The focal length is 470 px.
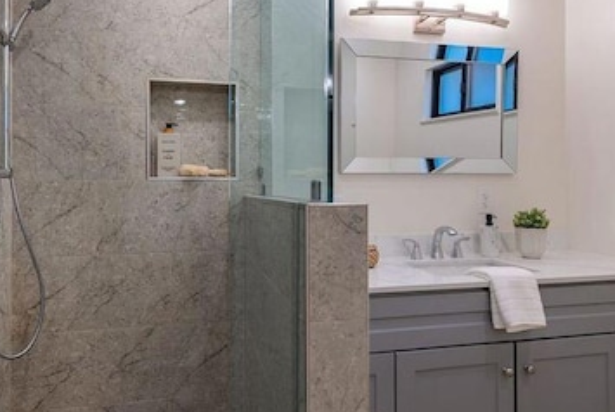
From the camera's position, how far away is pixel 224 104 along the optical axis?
209 centimetres

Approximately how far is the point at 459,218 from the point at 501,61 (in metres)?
0.81

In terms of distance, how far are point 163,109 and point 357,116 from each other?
891mm

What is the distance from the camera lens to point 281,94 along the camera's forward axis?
1380mm

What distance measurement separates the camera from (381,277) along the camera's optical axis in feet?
5.86

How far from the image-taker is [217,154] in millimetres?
2081

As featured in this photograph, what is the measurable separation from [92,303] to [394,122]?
1572 mm

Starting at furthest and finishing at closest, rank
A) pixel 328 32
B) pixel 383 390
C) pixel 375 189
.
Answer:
1. pixel 375 189
2. pixel 383 390
3. pixel 328 32

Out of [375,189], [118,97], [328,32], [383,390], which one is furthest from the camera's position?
[375,189]

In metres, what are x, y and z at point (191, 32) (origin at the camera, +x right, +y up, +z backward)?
(-0.51, 0.75, -1.98)

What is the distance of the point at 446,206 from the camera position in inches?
93.2

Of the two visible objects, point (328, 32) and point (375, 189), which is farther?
point (375, 189)

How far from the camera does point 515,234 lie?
2403 mm

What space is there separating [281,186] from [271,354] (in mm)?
466

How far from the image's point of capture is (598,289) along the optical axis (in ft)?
6.12

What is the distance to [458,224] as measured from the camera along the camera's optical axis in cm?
238

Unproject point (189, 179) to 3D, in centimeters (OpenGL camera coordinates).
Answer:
(-51, 12, -200)

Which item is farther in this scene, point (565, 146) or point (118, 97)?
point (565, 146)

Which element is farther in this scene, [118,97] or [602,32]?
[602,32]

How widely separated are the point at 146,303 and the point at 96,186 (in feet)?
1.77

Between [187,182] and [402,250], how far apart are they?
1.06m

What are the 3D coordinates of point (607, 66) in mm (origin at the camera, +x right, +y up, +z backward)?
(1406, 663, -2303)

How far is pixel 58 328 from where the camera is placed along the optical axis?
73.6 inches
